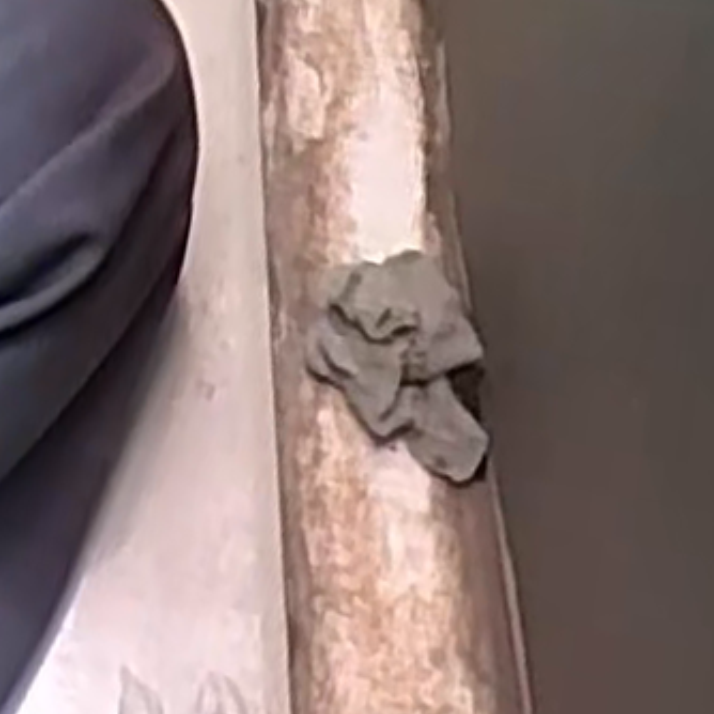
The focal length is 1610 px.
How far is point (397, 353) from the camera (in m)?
0.55
